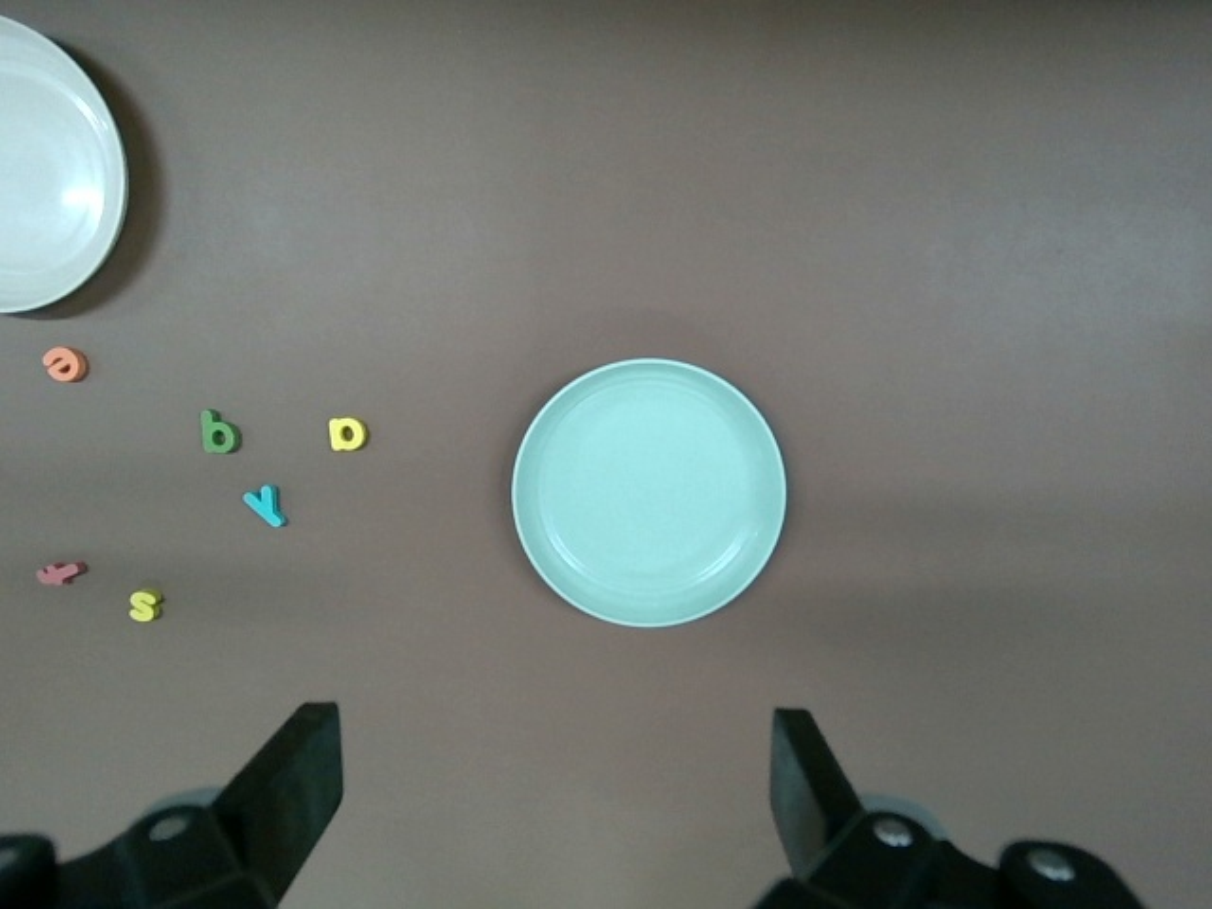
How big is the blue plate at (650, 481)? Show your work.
True size ≈ 19.7 cm
Edges: (514, 493), (784, 493)
Size in pixels = 784 − 514 = 270 px
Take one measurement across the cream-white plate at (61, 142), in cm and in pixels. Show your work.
True size ≈ 16.4 cm
Edges: (63, 52), (63, 296)
Size in pixels = 296 − 52 = 244 px
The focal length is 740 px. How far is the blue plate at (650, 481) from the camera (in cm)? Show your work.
Distance = focal length × true size ÷ size in pixels = 740 × 19.7 ÷ 270 = 54.0 cm
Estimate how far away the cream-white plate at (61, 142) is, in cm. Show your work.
Distance = focal length × true size ÷ size in pixels = 740 × 16.4 ÷ 244 = 49.7 cm
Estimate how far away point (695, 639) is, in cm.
57.3
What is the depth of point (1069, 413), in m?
0.540
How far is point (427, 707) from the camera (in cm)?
58.8
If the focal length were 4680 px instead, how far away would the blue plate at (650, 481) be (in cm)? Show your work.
Distance = focal length × true size ÷ size in pixels = 4680 × 19.7 ÷ 270 = 341.5 cm
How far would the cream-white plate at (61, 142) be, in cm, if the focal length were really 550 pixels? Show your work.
Distance = focal length × true size ÷ size in pixels = 550 × 16.4 ÷ 244 = 37.0 cm
